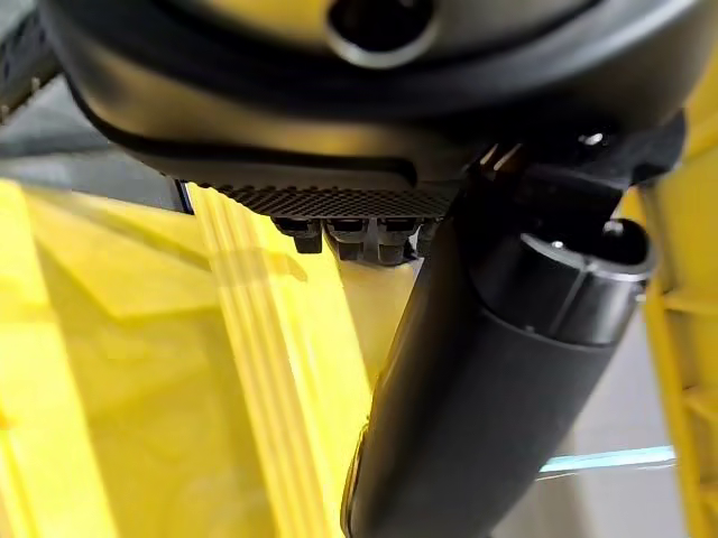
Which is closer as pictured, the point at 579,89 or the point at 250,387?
the point at 579,89

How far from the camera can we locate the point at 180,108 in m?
0.047

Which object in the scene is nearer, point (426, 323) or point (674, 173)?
point (426, 323)

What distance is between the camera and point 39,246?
0.469 m

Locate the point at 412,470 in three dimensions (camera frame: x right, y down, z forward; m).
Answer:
(0.009, 0.044, 0.080)

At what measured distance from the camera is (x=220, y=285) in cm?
24.5

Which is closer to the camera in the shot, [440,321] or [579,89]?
[579,89]

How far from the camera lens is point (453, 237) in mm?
63

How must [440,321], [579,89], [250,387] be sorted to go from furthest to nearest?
[250,387] → [440,321] → [579,89]

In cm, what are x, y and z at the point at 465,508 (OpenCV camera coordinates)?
(2.1, 5.2, 7.9)

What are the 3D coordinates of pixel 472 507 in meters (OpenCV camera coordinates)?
(0.022, 0.051, 0.078)

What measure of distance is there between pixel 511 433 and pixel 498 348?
0.79 inches

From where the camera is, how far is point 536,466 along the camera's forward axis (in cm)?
7.2

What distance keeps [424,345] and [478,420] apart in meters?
0.018

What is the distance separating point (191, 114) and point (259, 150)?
0.033 feet

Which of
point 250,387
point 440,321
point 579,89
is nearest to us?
point 579,89

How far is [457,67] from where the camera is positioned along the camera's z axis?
4.3cm

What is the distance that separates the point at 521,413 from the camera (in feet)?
0.213

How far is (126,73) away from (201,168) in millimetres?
18

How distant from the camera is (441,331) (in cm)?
6.7

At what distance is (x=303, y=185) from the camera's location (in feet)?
0.219

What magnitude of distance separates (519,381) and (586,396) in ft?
0.047

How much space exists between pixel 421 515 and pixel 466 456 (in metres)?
0.025
